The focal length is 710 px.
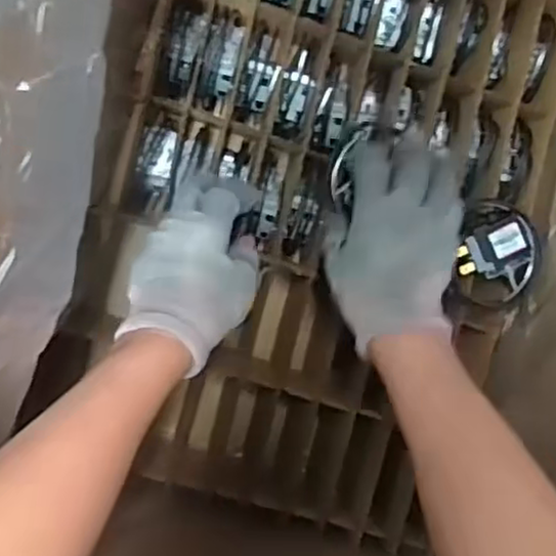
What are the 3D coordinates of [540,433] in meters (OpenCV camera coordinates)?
(0.179, 0.105, 0.483)

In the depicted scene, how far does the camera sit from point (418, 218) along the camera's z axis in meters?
0.461

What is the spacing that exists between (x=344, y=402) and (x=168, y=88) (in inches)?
11.20

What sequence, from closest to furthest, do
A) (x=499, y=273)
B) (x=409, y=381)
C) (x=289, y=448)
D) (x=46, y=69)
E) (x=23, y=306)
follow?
(x=46, y=69) → (x=23, y=306) → (x=409, y=381) → (x=499, y=273) → (x=289, y=448)

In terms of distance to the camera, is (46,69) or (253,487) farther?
(253,487)

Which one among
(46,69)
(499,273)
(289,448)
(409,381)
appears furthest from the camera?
(289,448)

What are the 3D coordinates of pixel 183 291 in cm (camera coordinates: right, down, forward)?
(-5.5, 0.7, 42.1)

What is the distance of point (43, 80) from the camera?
0.227 meters

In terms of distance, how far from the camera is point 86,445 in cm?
35.2

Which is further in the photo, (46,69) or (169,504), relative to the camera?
(169,504)

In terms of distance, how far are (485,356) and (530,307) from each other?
53 millimetres

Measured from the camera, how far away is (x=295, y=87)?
1.777ft

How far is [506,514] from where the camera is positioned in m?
0.338

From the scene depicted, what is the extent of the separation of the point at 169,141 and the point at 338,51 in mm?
149

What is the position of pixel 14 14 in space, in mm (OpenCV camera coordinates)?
(-78, -79, 210)

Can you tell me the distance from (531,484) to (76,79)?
27.5 centimetres

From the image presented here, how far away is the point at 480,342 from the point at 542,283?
0.068 metres

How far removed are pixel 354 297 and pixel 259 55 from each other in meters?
0.216

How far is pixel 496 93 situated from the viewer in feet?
1.818

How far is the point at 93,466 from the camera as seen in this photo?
0.349 meters

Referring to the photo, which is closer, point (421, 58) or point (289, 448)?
point (421, 58)

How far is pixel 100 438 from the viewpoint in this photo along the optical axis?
358mm

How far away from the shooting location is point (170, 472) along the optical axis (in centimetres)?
56.2
